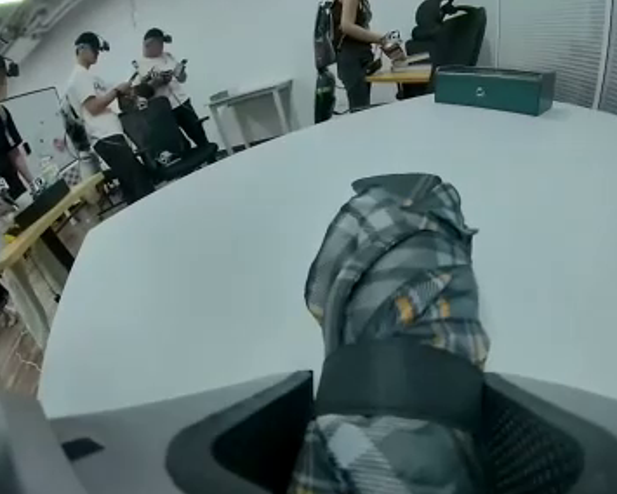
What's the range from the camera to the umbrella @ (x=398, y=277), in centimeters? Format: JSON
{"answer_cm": 9.0}
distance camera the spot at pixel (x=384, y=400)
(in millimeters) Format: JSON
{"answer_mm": 68}
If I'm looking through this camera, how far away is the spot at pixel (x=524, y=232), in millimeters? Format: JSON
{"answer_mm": 145}
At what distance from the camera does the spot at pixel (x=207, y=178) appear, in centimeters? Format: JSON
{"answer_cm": 43.0}
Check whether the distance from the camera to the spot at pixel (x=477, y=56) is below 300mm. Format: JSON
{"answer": false}
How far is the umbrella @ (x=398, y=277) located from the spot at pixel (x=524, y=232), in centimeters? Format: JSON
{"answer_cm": 13.3}
